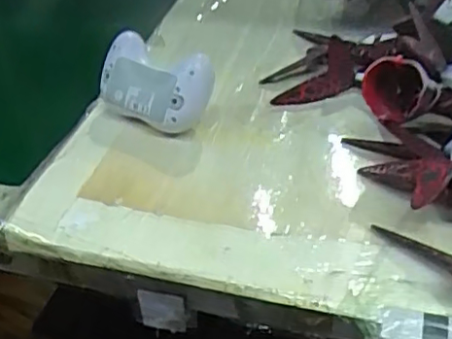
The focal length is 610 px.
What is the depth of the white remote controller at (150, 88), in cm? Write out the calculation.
Edges: (102, 66), (208, 101)
True size ≈ 10.2 cm
Size in the image = √((208 − 102)² + (101 − 66)²) = 112 px
Depth = focal length × true size / size in the image = 610 × 10.2 / 112 = 55.6 cm
